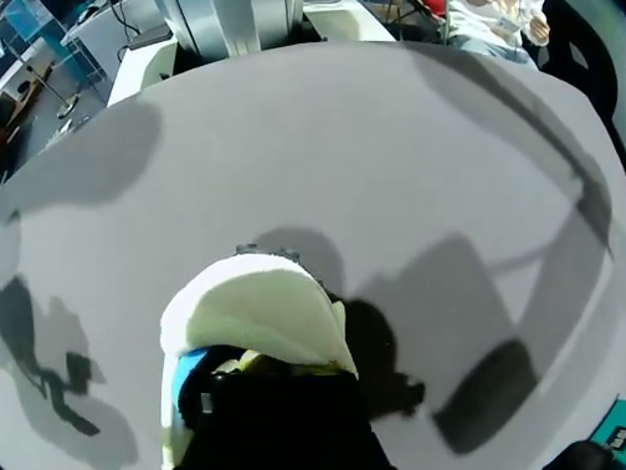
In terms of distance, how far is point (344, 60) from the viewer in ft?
0.77

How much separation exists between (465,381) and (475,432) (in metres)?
0.06

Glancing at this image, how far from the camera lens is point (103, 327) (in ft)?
0.52

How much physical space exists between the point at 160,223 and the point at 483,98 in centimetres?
36.0

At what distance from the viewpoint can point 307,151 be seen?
0.660 feet

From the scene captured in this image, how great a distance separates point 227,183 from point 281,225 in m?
0.06

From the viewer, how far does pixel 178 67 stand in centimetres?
55.1

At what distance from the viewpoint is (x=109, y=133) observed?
210 mm

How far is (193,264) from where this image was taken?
0.18 metres

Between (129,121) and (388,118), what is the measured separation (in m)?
0.26

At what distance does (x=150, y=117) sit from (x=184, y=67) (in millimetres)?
550

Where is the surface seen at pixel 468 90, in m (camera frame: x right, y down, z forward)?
(0.183, -0.171, 0.232)

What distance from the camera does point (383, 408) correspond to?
5.94 inches

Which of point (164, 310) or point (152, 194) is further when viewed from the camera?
point (152, 194)

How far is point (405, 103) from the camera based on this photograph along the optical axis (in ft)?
0.72

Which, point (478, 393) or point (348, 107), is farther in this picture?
point (348, 107)

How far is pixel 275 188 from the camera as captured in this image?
19.2cm

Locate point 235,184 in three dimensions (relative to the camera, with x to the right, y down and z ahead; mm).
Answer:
(-59, -39, 193)

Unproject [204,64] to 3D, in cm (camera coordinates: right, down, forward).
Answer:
(-27.1, -45.2, 53.6)

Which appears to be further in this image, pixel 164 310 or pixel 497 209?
pixel 497 209

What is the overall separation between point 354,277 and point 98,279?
213mm
